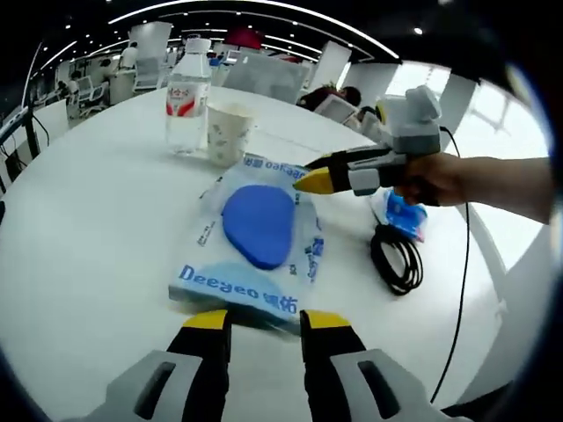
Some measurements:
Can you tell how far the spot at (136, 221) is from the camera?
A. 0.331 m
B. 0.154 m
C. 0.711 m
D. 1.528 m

B

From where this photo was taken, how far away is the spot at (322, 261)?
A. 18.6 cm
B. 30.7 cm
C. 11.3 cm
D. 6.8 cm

A

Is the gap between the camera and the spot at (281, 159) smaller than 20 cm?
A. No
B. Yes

A

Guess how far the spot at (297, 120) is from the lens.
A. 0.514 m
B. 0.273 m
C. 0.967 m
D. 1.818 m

A

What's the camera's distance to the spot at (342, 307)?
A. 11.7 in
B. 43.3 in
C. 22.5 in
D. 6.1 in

D

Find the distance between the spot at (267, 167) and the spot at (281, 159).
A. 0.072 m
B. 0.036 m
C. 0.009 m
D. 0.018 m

A

